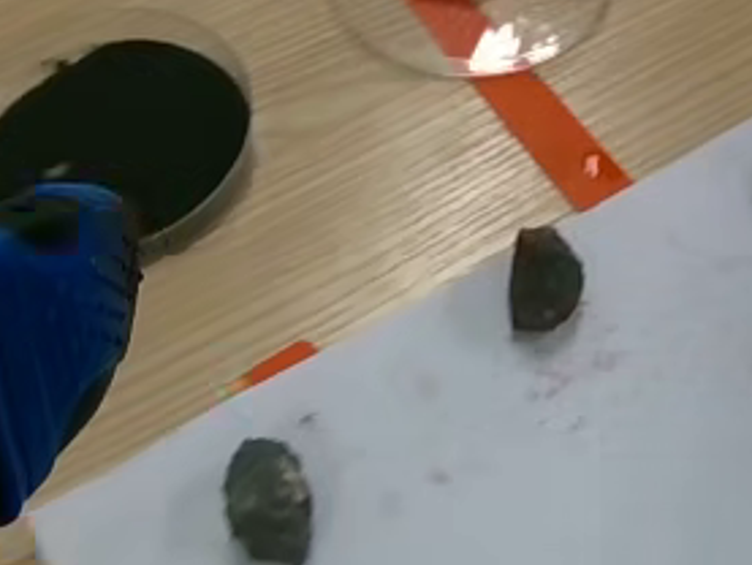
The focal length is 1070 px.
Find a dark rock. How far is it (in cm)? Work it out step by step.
Position in the image: (267, 490)
Edge pixels: (267, 441), (267, 560)
Span in the image = 560 - 441 = 119 px
Real span: about 2.7 cm
Depth = focal length * real span / span in the image = 1070 * 2.7 / 119 = 24.3 cm
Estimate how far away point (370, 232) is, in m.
0.30
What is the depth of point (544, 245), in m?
0.27
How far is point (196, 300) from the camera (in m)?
0.29
